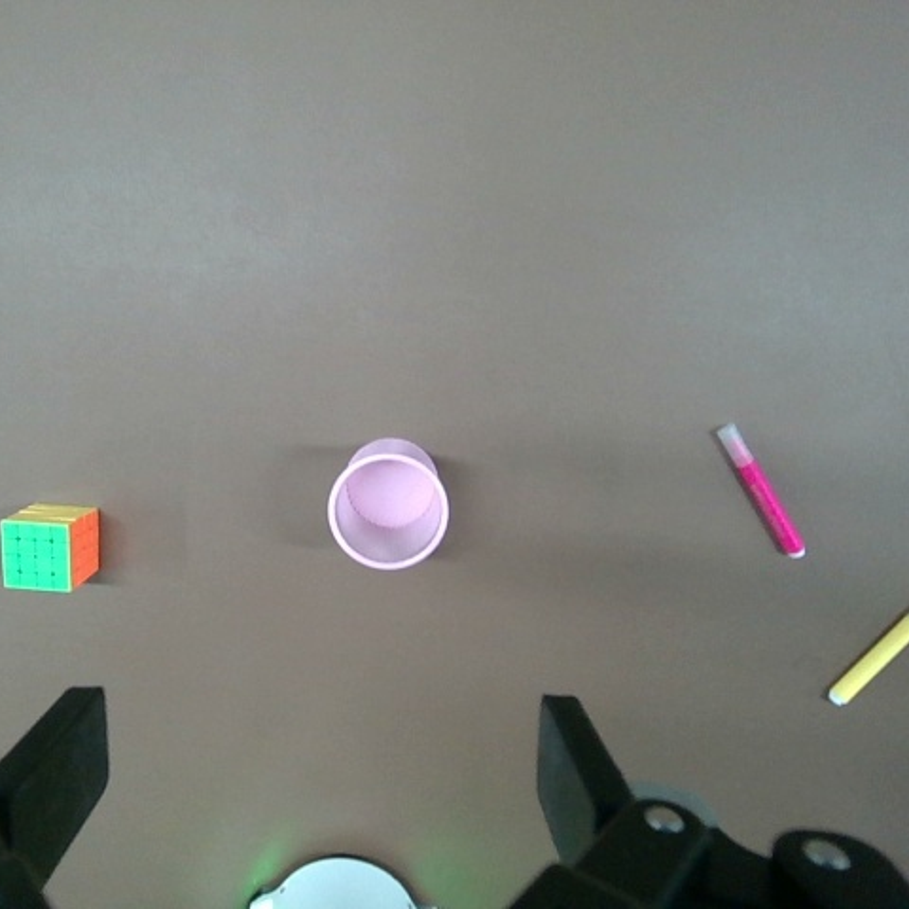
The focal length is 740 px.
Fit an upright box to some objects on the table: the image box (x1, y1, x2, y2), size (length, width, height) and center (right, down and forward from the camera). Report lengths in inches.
puzzle cube: [0, 504, 98, 593], [2.8, 2.6, 2.3], [-13.7, 3.0, 23.9] in
purple cup: [328, 437, 449, 570], [3.8, 3.6, 3.8], [-2.1, 1.4, 23.5] in

